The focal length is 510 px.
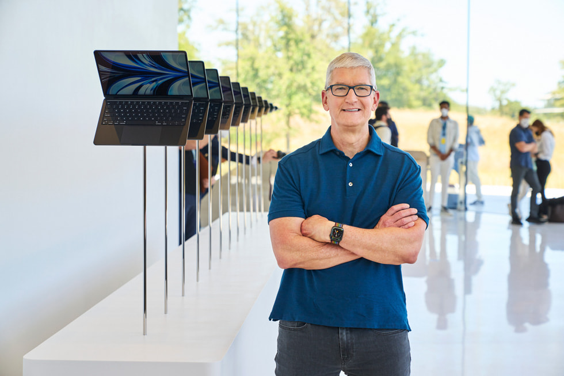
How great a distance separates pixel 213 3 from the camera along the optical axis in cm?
906

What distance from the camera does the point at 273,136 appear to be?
29.9 feet

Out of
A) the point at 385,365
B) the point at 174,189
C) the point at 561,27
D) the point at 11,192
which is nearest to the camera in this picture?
the point at 385,365

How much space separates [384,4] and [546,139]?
12.2 feet

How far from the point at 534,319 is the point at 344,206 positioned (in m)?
2.84

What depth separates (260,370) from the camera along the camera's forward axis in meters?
2.28

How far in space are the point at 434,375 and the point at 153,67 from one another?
2.16 metres

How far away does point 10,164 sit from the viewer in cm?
204

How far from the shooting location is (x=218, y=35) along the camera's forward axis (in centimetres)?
905

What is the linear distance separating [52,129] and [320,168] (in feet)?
4.75

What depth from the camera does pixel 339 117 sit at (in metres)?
1.51

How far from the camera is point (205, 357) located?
1.57m

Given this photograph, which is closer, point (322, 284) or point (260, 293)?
point (322, 284)

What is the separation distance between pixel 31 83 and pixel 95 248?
1.05 m

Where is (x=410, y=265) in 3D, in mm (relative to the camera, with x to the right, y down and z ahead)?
(1346, 807, 5363)

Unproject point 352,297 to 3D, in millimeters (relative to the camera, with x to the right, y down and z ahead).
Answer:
(198, 309, 1442)

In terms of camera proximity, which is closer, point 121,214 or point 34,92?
point 34,92

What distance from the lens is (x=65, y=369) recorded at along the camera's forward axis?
61.1 inches

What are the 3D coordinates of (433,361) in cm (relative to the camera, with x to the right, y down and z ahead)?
(86, 99, 293)

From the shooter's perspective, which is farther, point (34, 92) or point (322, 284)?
point (34, 92)

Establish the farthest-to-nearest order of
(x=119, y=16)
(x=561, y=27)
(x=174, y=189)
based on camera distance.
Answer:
(x=561, y=27)
(x=174, y=189)
(x=119, y=16)

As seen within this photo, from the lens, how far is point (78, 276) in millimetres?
2666

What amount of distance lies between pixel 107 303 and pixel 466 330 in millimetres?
2362
